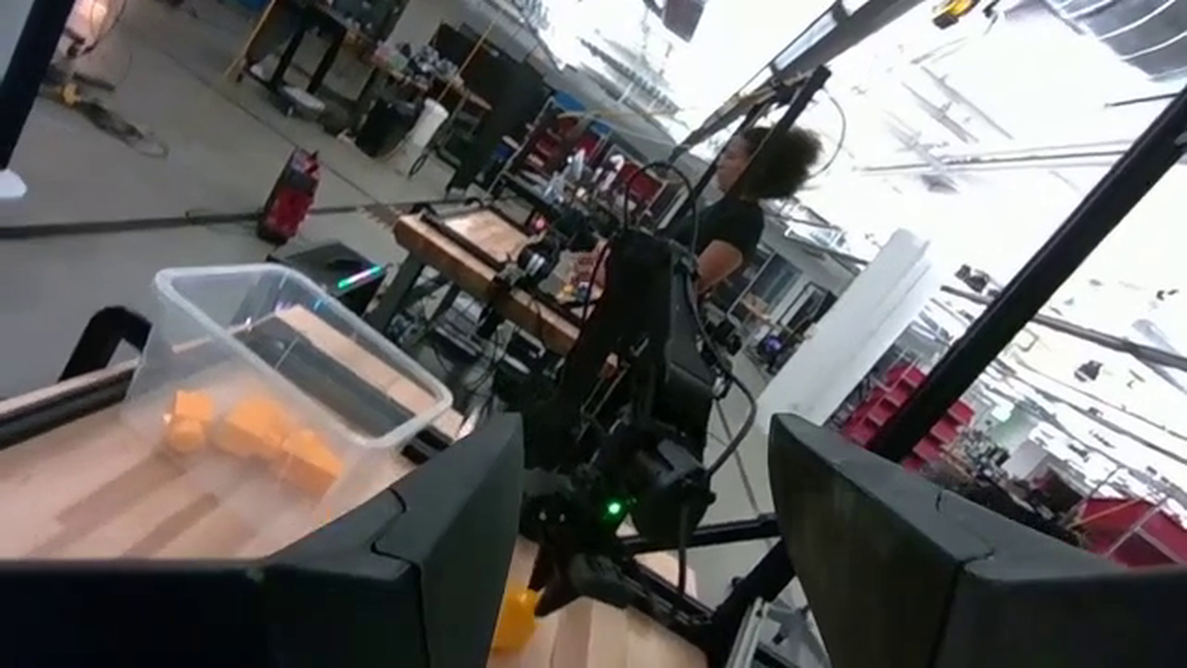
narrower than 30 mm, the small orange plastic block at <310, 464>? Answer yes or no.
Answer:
no
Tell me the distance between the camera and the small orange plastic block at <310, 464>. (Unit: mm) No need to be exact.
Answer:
512 mm.
